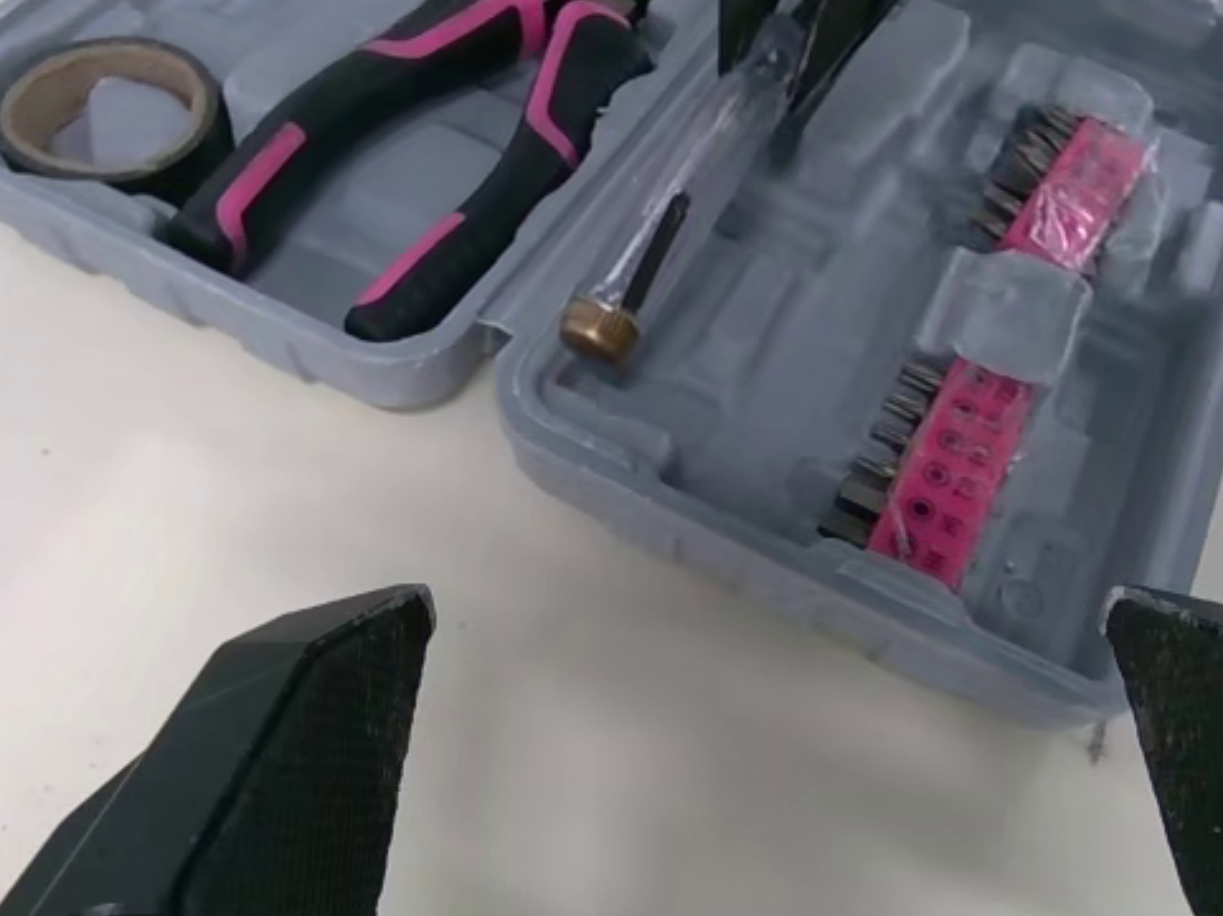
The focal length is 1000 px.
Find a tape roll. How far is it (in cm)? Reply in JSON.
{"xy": [54, 87], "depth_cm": 19.7}
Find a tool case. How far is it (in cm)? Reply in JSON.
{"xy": [843, 270], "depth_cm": 19.9}
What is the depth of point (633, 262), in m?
0.184
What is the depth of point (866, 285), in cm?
19.7
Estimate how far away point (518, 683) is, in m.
0.159
